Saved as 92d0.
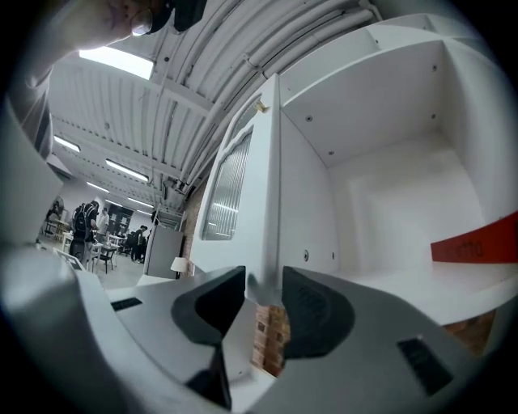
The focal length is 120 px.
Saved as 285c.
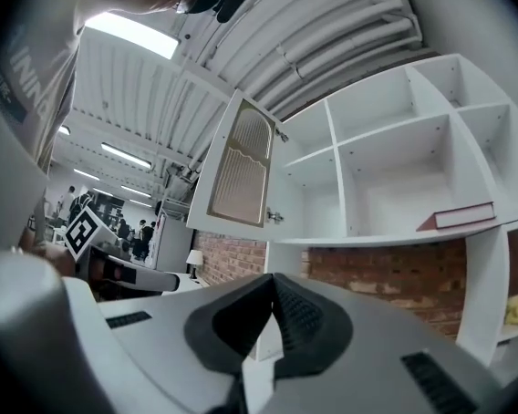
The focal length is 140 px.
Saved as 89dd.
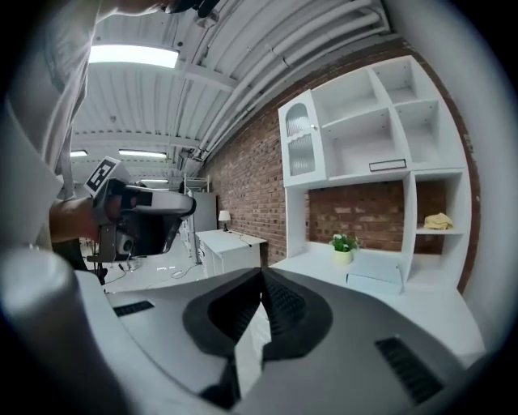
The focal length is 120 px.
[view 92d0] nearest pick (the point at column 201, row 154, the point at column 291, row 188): The point at column 291, row 188
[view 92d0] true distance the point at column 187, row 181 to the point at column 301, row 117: 256.6 cm
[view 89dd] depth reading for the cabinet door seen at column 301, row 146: 69.9 cm
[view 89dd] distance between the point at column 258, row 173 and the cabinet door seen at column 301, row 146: 87.0 cm
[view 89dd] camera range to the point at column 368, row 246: 64.4 cm
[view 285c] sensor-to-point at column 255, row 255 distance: 100.0 cm
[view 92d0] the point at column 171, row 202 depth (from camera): 367.5 cm
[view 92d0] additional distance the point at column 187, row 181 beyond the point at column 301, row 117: 200.8 cm
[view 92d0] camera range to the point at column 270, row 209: 12.9 cm
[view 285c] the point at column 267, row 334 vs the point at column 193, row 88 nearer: The point at column 267, row 334
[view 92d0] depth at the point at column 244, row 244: 12.8 cm
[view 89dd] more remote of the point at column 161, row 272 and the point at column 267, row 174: The point at column 161, row 272
